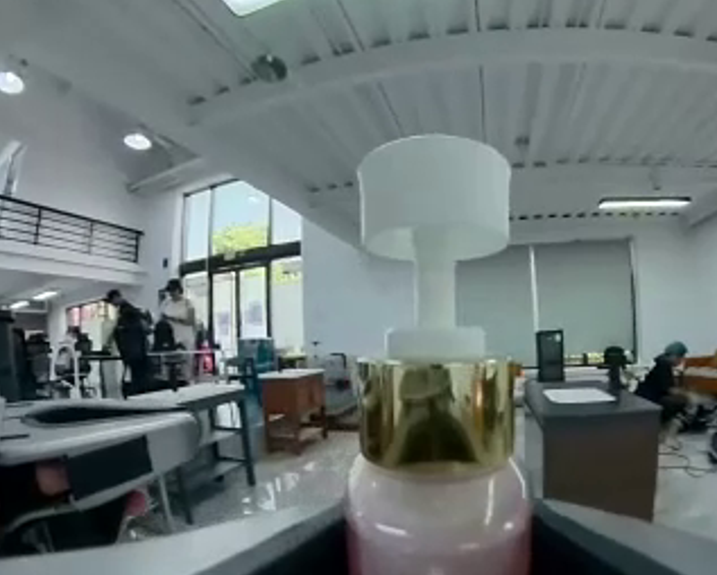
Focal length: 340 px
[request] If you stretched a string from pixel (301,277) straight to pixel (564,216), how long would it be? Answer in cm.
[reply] Roughly 495 cm in a straight line.
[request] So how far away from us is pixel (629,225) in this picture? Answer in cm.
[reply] Somewhere near 468 cm.
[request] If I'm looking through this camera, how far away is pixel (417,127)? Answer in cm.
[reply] It's about 304 cm away.
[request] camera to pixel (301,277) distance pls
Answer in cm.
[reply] 681 cm, roughly.
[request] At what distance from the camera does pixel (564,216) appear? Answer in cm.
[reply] About 509 cm.
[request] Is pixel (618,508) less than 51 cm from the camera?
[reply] No.
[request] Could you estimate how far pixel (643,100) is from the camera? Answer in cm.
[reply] Roughly 210 cm from the viewpoint.
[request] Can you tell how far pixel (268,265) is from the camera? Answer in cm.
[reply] 737 cm or so.
